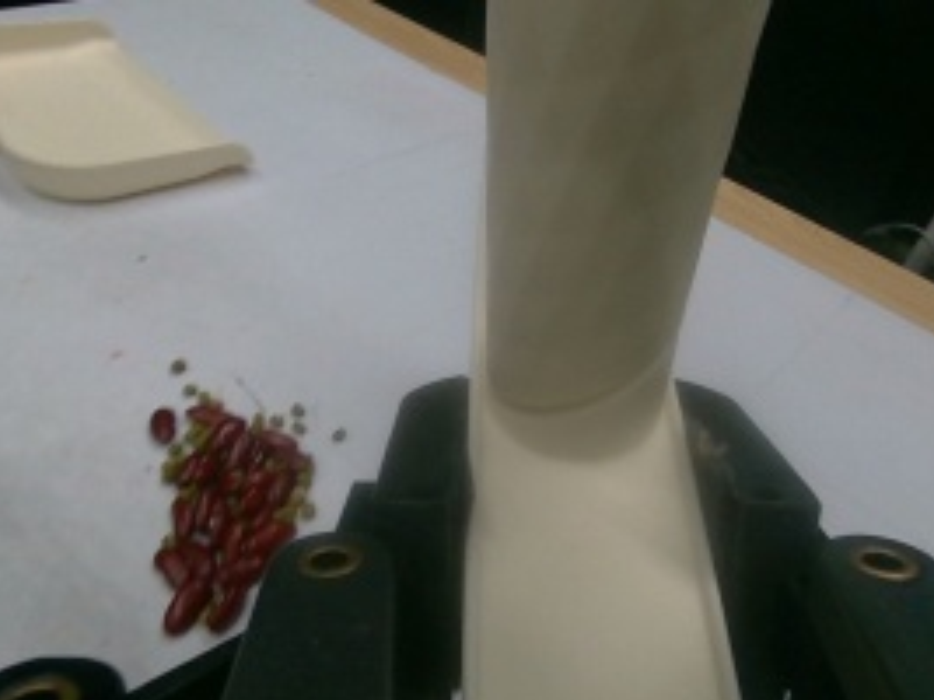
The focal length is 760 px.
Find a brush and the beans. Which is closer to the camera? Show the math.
Brush: pixel (582, 614), depth ≈ 7.9 cm
Beans: pixel (225, 502), depth ≈ 23.8 cm
Compare the depths: 7.9 < 23.8
Answer: brush
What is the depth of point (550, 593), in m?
0.08
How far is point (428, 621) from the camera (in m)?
0.08
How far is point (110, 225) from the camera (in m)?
0.34
